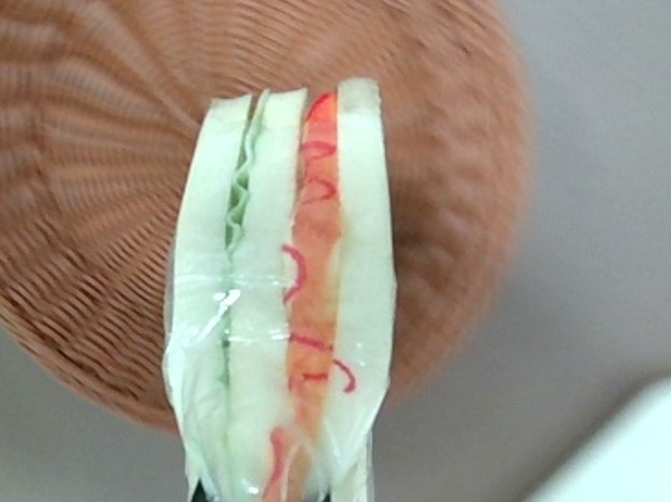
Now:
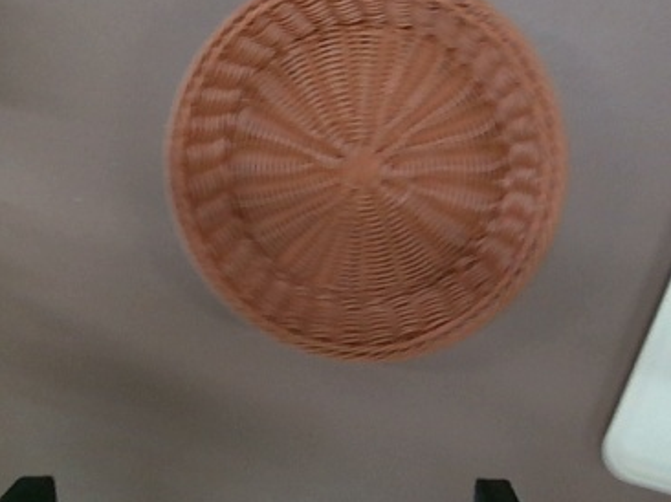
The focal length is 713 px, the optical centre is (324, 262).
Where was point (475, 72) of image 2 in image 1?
[433, 88]
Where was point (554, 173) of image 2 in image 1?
[480, 279]
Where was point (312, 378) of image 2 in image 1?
[66, 396]
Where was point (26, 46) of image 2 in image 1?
out of view
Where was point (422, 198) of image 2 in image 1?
hidden
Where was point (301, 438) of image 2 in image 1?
[25, 464]
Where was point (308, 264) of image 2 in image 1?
[111, 251]
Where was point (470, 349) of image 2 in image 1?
hidden
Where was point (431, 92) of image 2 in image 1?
hidden
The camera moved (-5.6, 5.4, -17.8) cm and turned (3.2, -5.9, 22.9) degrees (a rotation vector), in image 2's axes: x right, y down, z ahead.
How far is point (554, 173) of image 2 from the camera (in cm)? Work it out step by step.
Same point in image 1: (480, 279)
Lens distortion: small
Corrected for the turn = (480, 279) rotated by (-3.2, 5.9, -22.9) degrees = (559, 240)
Parallax in y = 240 - 173 = 67 px
Pixels from centre = 240 - 262 = -22 px
Depth = (focal length * move down - pixels from centre * move ahead) / parallax = (713 * 5.4 - (-22) * (-17.8)) / 67 = (3850.2 - 391.6) / 67 = 3458.6 / 67 = 51.6 cm
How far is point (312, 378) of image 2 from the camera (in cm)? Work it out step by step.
Same point in image 1: (66, 396)
Lens distortion: small
Corrected for the turn = (66, 396) rotated by (-3.2, 5.9, -22.9) degrees = (220, 508)
Parallax in y = 508 - 378 = 130 px
Pixels from centre = 508 - 262 = 246 px
Depth = (focal length * move down - pixels from centre * move ahead) / parallax = (713 * 5.4 - 246 * (-17.8)) / 130 = (3850.2 - (-4378.8)) / 130 = 8229 / 130 = 63.3 cm
